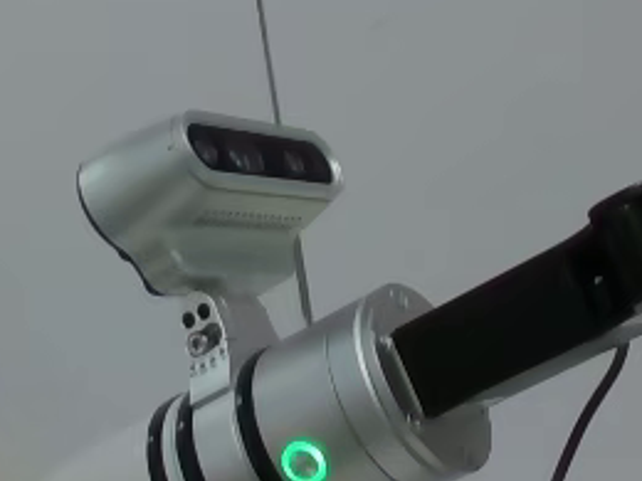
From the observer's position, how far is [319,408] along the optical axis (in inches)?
17.22

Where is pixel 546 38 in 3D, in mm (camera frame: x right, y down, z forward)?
(127, -114, 839)

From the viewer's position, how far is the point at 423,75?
2.718 ft

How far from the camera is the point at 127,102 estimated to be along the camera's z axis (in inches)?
31.56

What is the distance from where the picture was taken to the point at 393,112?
826mm

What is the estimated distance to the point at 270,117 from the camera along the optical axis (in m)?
0.81

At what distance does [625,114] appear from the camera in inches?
33.34

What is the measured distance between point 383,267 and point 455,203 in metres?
0.05

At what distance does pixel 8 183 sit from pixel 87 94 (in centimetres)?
6.3

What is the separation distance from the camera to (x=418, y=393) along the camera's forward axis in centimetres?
43.9

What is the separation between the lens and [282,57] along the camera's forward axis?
2.676 feet

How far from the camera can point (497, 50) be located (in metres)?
0.83

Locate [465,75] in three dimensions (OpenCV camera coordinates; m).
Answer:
(0.081, -0.092, 0.832)

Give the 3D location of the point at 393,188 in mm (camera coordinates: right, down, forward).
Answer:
(40, -29, 826)

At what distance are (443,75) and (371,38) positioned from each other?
4.5cm

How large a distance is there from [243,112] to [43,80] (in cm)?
10.9
